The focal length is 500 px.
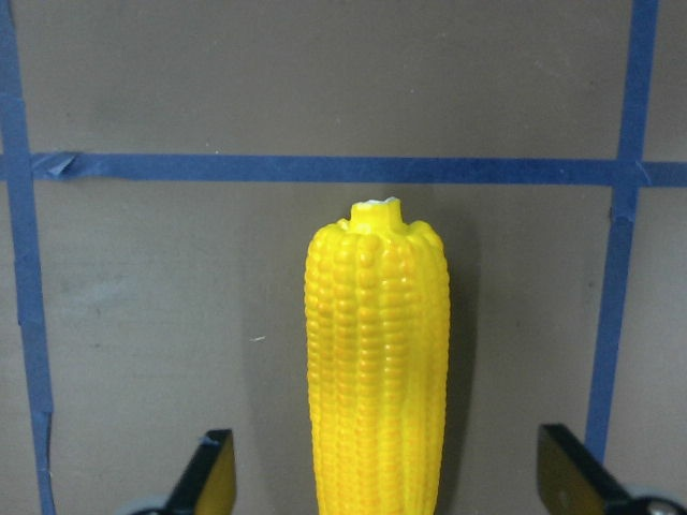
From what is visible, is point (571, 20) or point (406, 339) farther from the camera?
point (571, 20)

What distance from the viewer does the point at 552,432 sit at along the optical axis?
137mm

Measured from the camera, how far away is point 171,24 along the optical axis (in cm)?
18.1

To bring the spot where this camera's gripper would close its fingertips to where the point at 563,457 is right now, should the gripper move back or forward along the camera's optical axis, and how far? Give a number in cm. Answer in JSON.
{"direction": "back", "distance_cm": 3.3}

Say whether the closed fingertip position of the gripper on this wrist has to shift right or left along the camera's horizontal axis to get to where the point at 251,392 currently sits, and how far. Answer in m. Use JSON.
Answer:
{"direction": "left", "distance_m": 0.051}

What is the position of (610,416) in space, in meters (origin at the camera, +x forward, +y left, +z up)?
(0.216, -0.115, -0.069)

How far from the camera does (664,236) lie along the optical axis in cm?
20.1

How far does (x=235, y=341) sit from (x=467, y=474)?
0.386ft

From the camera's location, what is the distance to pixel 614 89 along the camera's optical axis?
0.19 metres

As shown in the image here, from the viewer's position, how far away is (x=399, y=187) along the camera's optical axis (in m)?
0.20

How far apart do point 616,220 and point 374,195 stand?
0.321 ft

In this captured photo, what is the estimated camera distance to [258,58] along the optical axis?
0.18 m

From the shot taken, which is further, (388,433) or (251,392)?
(251,392)

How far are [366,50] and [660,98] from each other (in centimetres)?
11.4

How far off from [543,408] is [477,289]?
62 mm

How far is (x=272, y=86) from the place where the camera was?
7.34 inches

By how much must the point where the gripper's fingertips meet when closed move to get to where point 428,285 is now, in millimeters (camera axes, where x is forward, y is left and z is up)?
(1, -15, 49)

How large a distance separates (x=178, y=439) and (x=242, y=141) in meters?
0.13

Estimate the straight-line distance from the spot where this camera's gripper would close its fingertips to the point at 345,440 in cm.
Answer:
1.5

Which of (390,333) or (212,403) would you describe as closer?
(390,333)

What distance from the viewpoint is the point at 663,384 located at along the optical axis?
214 mm

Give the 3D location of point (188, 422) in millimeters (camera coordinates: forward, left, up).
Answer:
(212, 67, -70)

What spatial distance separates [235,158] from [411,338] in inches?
3.75

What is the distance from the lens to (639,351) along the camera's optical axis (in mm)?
210

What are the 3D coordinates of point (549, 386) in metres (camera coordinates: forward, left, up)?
(0.212, -0.087, -0.055)
